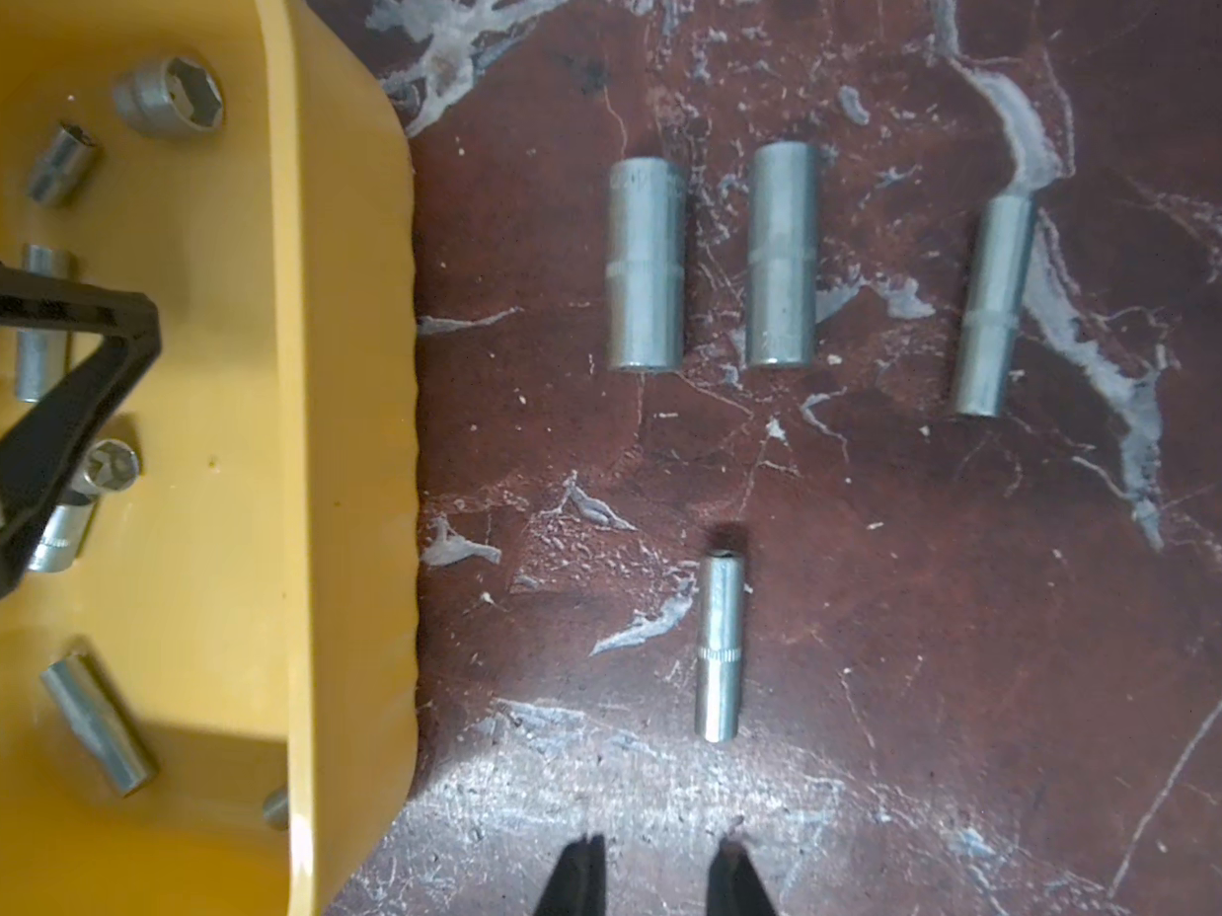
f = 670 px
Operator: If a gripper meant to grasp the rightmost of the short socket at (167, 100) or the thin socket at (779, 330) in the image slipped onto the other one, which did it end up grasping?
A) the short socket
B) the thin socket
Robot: A
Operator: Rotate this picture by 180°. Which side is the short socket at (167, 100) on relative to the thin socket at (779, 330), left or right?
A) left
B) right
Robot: B
